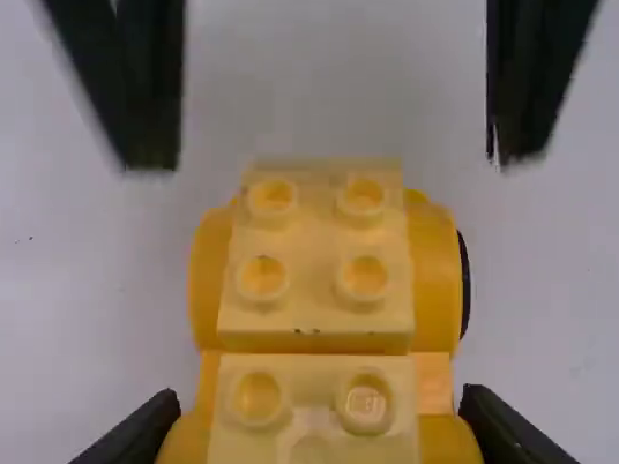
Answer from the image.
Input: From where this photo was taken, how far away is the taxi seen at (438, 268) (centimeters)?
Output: 8.5
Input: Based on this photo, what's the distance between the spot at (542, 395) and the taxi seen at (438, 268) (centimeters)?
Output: 4.9
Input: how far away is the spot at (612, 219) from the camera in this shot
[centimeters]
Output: 12.8
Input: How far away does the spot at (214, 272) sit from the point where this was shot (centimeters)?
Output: 8.8
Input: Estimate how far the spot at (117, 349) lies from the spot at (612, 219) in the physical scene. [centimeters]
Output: 14.2
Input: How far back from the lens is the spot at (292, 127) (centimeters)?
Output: 15.2
